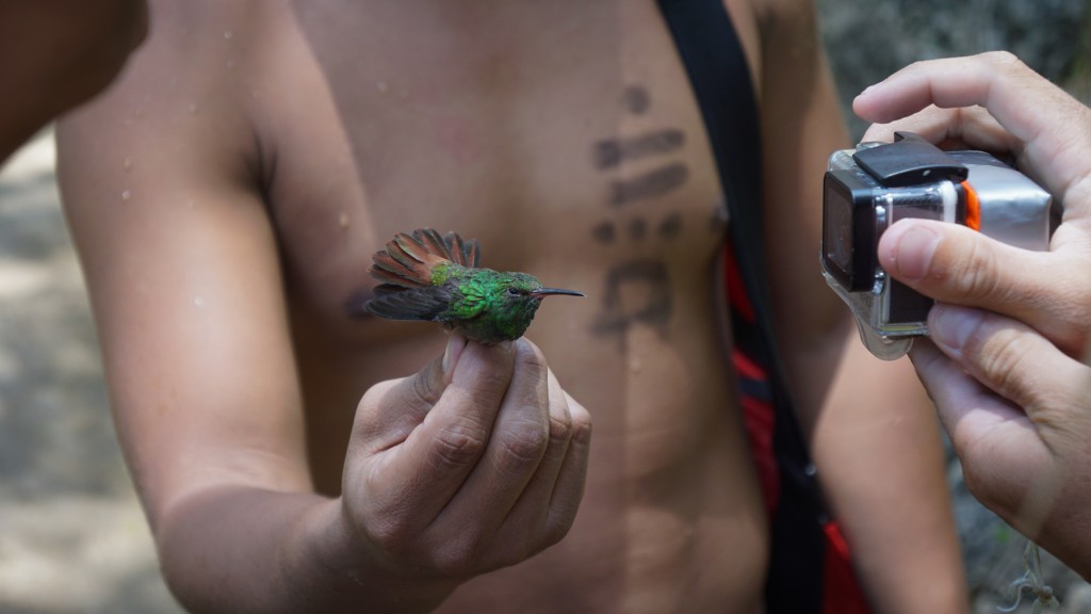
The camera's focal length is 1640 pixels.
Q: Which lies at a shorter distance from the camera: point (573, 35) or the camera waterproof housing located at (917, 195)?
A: the camera waterproof housing located at (917, 195)
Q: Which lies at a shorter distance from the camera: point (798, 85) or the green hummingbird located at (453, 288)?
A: the green hummingbird located at (453, 288)
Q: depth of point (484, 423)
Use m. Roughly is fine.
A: 0.57 m
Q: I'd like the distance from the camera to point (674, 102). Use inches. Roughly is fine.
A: 30 in
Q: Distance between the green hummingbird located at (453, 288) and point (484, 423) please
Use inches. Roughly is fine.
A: 2 in
